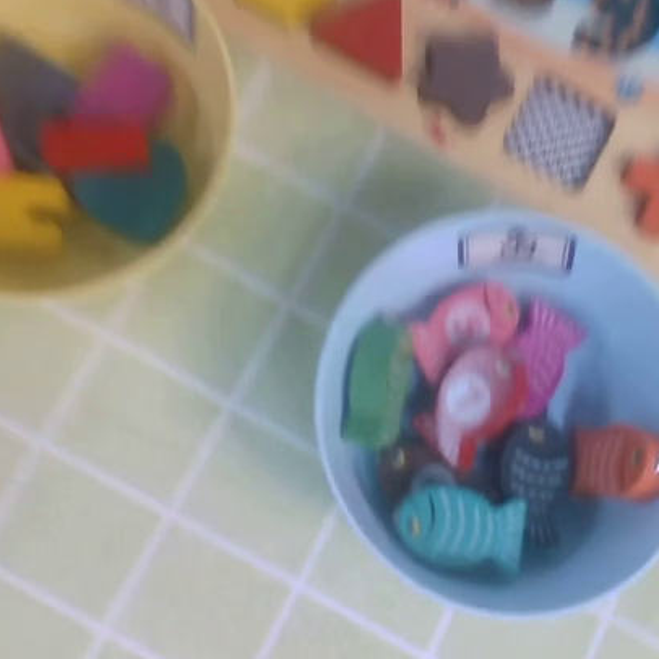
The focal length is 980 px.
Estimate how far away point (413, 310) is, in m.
0.33
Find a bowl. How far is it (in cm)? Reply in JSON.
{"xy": [632, 374], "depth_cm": 32.9}
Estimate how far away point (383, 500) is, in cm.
31.5
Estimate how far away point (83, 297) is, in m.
0.34
